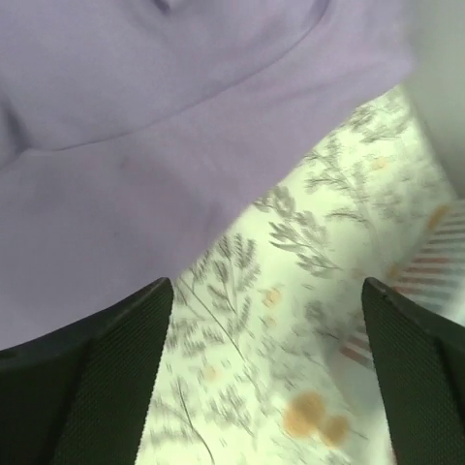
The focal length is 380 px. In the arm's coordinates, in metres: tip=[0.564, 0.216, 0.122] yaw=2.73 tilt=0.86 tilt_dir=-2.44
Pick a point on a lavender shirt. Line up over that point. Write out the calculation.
Lavender shirt: pixel (126, 123)
Where the gripper would land: (191, 248)
Offset right in the image ≈ -0.038 m
Offset up in the image ≈ 0.074 m
Image right, in the arm's axes = (cos(yaw), sin(yaw)) = (cos(2.73), sin(2.73)) = (-0.916, 0.400)
Image up, in the arm's axes = (-sin(yaw), cos(yaw)) = (-0.400, -0.916)
Move = offset right × image right + offset up × image up = -0.038 × (-0.916, 0.400) + 0.074 × (-0.400, -0.916) = (0.005, -0.083) m
Target = tip + move = (0.564, 0.216) + (0.005, -0.083) = (0.569, 0.133) m
Length of the move = √(0.005² + (-0.083)²) = 0.083 m
Lined up already (within 0.02 m)? 0.083 ≥ 0.02, so no
